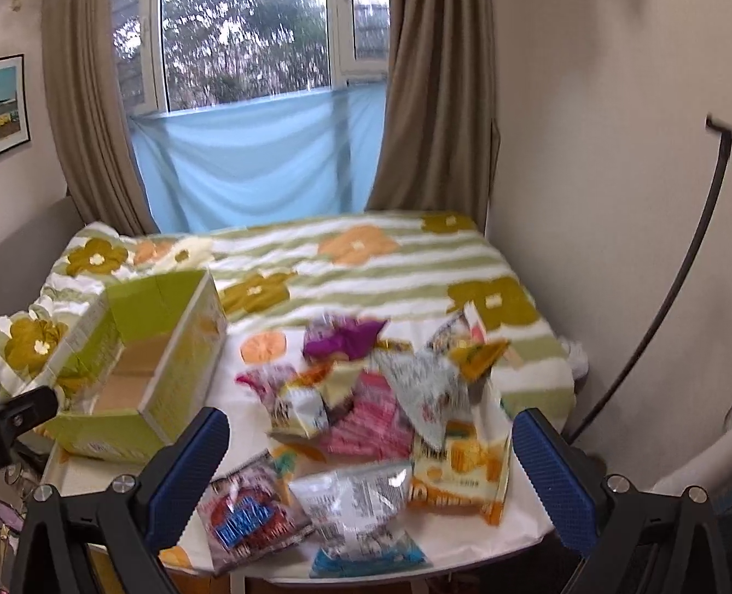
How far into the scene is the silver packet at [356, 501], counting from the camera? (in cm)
approximately 24.5 cm

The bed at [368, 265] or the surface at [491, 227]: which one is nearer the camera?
the bed at [368, 265]

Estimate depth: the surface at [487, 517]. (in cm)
approximately 27.6 cm

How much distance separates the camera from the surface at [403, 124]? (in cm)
approximately 128.1 cm

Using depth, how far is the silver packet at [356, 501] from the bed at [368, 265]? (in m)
approximately 0.914 m

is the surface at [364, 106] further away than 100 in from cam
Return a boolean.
false

